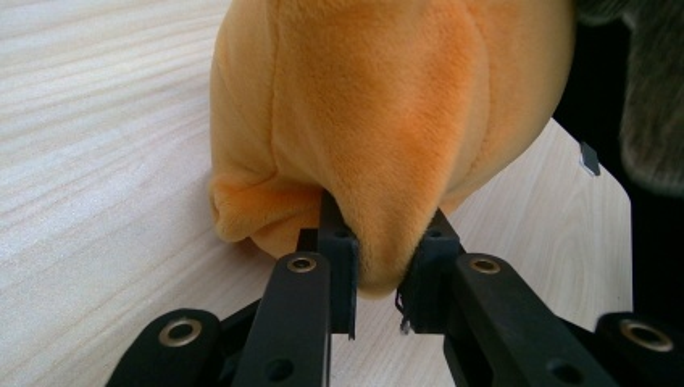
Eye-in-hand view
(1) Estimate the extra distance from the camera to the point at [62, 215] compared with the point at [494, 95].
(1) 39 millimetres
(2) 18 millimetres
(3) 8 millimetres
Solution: (1)
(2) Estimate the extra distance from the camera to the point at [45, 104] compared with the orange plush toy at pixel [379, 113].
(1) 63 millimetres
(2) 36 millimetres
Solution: (1)
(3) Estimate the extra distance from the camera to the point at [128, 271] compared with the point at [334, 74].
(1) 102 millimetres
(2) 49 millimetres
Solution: (2)
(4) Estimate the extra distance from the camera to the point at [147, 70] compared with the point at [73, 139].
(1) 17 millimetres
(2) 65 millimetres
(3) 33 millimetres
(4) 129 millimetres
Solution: (3)
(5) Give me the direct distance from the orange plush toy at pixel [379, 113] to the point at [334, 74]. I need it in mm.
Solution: 12 millimetres
